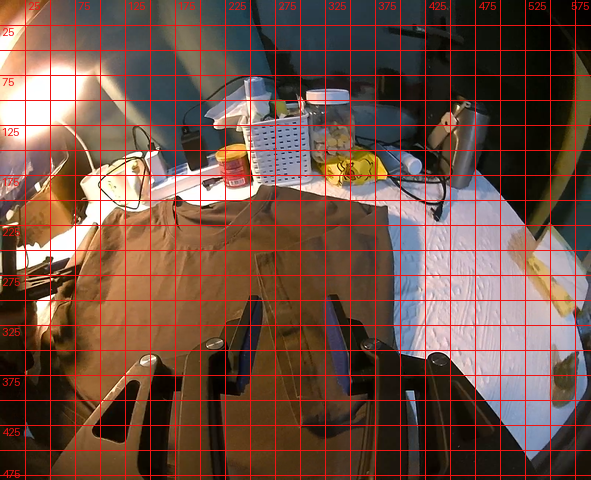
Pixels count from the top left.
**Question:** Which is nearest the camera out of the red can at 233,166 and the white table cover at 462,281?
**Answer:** white table cover

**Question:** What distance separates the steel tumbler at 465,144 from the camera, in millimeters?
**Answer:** 266

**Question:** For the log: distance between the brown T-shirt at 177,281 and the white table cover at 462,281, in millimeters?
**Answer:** 339

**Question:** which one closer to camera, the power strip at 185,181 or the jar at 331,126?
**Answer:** jar

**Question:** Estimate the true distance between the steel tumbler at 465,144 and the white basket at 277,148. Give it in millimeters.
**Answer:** 309

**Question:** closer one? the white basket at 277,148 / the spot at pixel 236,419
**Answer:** spot at pixel 236,419

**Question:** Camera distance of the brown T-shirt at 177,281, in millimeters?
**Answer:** 248

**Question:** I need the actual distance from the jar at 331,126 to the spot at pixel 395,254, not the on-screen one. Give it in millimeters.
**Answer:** 205

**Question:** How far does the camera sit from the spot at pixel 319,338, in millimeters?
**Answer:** 187

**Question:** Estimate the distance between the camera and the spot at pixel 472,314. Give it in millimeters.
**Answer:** 181

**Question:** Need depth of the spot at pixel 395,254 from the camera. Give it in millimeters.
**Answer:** 252

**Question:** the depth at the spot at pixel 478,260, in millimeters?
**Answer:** 225

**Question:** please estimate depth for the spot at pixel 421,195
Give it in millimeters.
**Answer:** 319

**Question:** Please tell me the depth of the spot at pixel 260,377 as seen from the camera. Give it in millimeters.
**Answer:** 170

